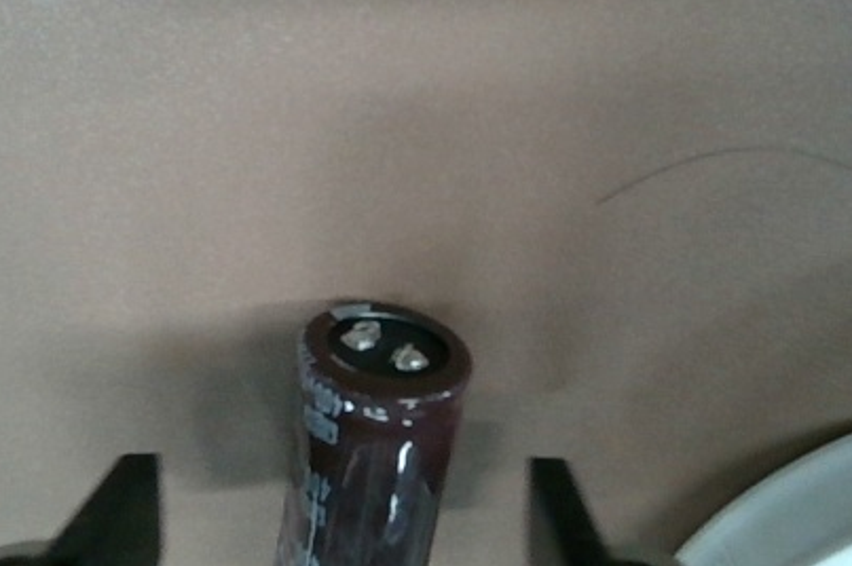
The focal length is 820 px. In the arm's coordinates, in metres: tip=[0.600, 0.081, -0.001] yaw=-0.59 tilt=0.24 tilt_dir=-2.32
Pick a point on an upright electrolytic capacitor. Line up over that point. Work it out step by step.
Upright electrolytic capacitor: pixel (371, 484)
Spot straight below the gripper: (342, 516)
Offset right in the picture ≈ 0.008 m
Offset up in the picture ≈ 0.026 m
Picture right, in the arm's axes = (cos(yaw), sin(yaw)) = (cos(-0.59), sin(-0.59)) = (0.831, -0.556)
Picture up, in the arm's axes = (-sin(yaw), cos(yaw)) = (0.556, 0.831)
Move = offset right * picture right + offset up * picture up = 0.008 * (0.831, -0.556) + 0.026 * (0.556, 0.831) = (0.021, 0.017) m
Target = tip + move = (0.600, 0.081) + (0.021, 0.017) = (0.621, 0.098) m
Distance to move = sqrt(0.021^2 + 0.017^2) = 0.027 m
Lined up before the move (within 0.02 m)? 0.027 >= 0.02, so no
